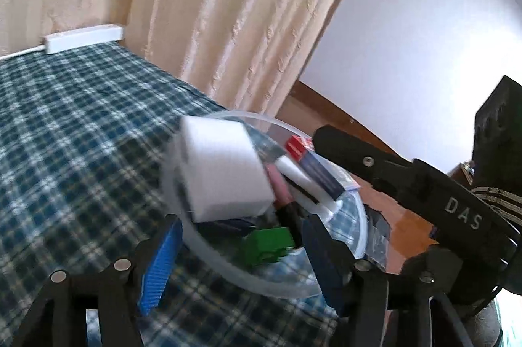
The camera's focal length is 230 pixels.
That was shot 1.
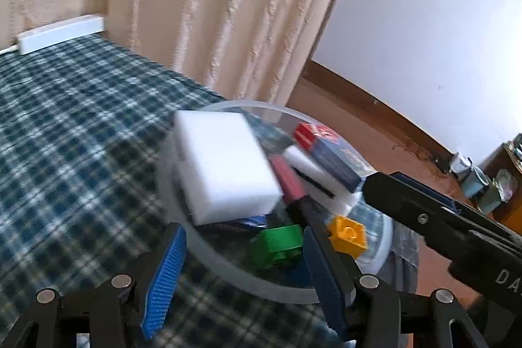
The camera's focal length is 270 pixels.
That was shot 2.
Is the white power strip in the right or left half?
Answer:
left
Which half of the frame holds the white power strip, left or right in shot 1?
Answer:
left
